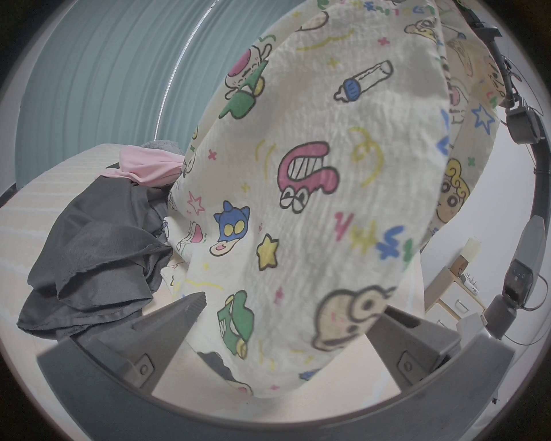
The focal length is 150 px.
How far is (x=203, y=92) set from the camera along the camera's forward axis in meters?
0.945

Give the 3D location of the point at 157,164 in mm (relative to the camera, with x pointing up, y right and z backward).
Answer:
(90, -189, -194)

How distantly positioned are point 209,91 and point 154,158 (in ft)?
4.324

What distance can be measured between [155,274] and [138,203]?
0.088 m

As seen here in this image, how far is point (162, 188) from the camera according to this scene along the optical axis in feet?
0.673

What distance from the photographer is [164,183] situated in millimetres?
199

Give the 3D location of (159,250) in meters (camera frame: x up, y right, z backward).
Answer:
(-0.034, -0.132, -0.144)

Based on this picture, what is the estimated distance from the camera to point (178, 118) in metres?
0.960

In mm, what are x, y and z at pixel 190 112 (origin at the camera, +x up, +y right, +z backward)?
(922, -713, -986)

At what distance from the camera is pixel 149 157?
0.629 ft

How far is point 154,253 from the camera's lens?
0.135m

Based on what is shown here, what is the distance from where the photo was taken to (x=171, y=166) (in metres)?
0.205

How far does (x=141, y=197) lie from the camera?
0.149 m

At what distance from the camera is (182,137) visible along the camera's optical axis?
106.1 centimetres
